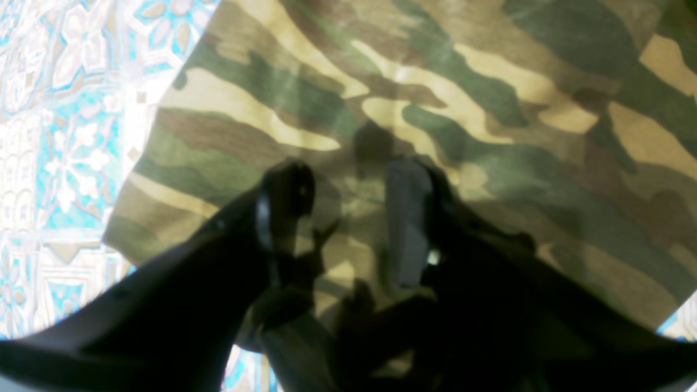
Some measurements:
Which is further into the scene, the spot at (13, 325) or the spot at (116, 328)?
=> The spot at (13, 325).
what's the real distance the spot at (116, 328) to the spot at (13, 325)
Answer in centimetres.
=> Approximately 22 centimeters.
